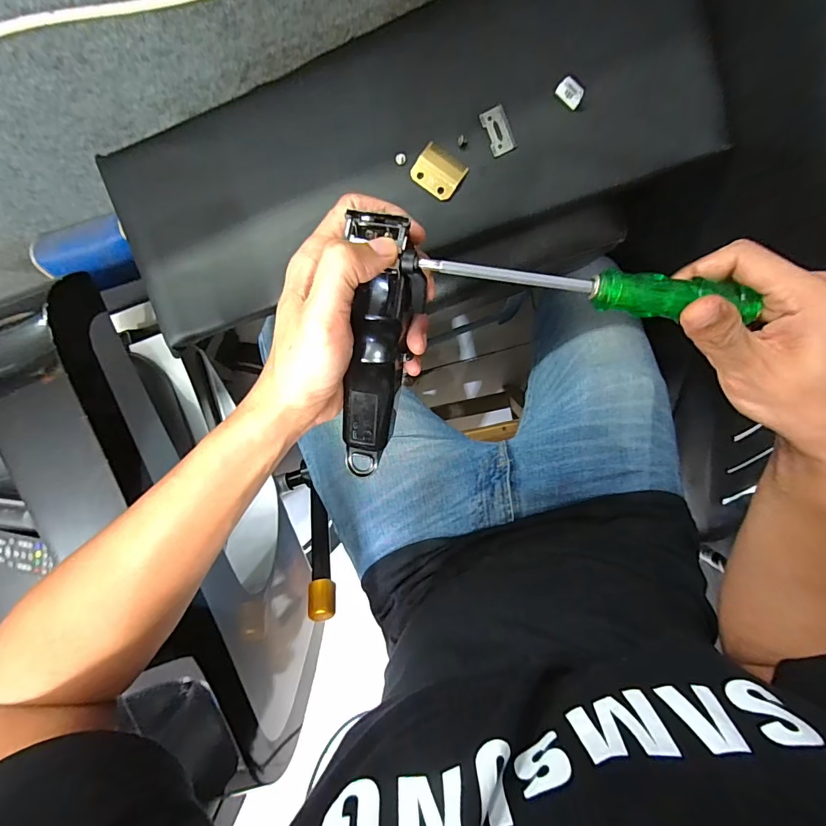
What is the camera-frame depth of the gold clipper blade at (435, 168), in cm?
41.3
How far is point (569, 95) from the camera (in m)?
0.38
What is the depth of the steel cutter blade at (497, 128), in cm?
40.0
